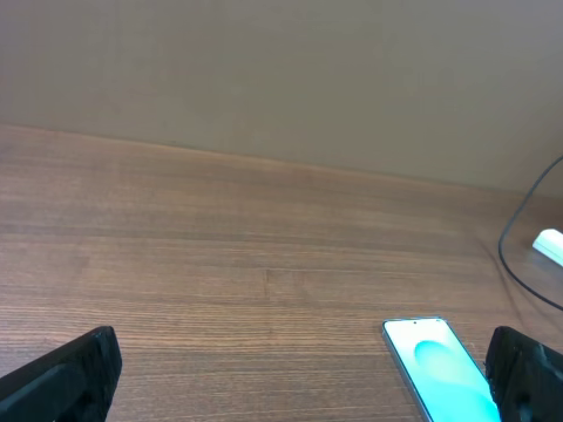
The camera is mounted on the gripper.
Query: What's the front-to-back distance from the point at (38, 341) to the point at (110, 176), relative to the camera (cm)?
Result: 21.2 centimetres
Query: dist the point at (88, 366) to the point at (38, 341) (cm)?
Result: 23.9 centimetres
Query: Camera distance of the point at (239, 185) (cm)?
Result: 53.1 centimetres
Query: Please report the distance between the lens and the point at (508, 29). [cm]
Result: 55.5 centimetres
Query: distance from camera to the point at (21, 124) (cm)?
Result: 56.3 centimetres
